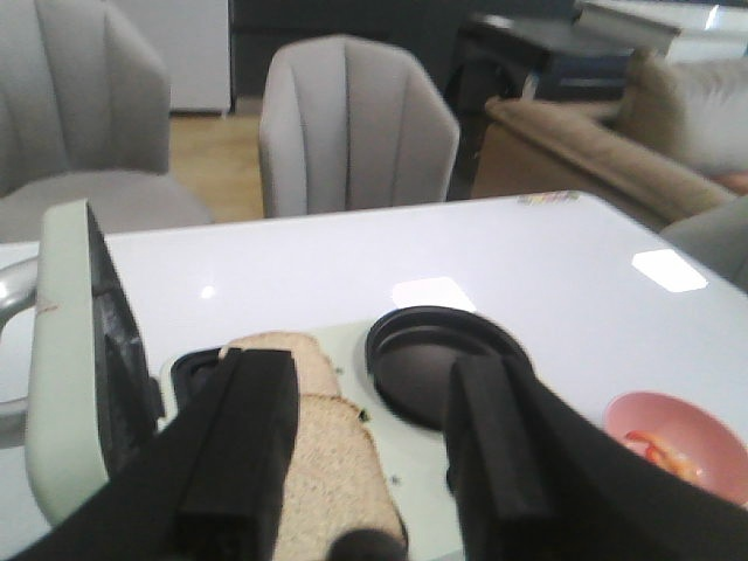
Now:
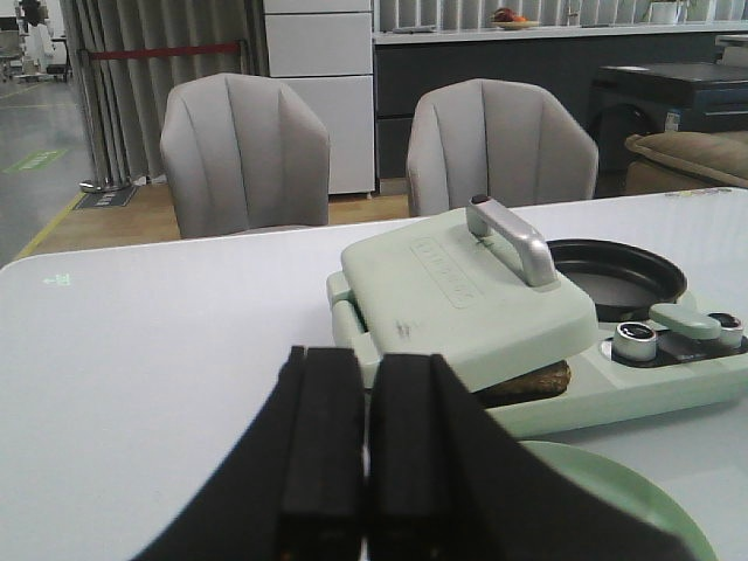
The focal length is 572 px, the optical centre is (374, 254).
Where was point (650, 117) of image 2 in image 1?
[510, 77]
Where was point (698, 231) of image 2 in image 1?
[544, 258]
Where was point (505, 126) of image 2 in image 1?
[368, 94]
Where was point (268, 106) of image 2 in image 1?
[91, 35]
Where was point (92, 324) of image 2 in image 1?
out of view
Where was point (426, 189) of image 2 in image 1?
[279, 162]
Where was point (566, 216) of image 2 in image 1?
[422, 230]
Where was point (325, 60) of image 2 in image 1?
out of view
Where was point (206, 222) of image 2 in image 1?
[11, 171]
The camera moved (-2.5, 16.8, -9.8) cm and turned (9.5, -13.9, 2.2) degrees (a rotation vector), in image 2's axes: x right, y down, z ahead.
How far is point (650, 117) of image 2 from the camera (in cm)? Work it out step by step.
Match in image 1: (510, 77)
Lens distortion: small
Without the rotation = (510, 77) rotated by (-9.5, 13.9, -2.2) degrees = (654, 158)
Parallax in y = 158 - 117 = 41 px
Pixels from centre = 158 - 254 = -96 px
Depth = (focal length · move down - pixels from centre · move ahead) / parallax = (572 · 16.8 - (-96) · (-9.8)) / 41 = (9609.6 - 940.8) / 41 = 8668.8 / 41 = 211.4 cm
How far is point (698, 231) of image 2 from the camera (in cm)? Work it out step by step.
Match in image 1: (544, 258)
Lens distortion: small
Without the rotation = (544, 258) rotated by (-9.5, 13.9, -2.2) degrees = (717, 350)
Parallax in y = 350 - 231 = 119 px
Pixels from centre = 350 - 254 = 96 px
Depth = (focal length · move down - pixels from centre · move ahead) / parallax = (572 · 16.8 - 96 · (-9.8)) / 119 = (9609.6 - (-940.8)) / 119 = 10550.4 / 119 = 88.7 cm
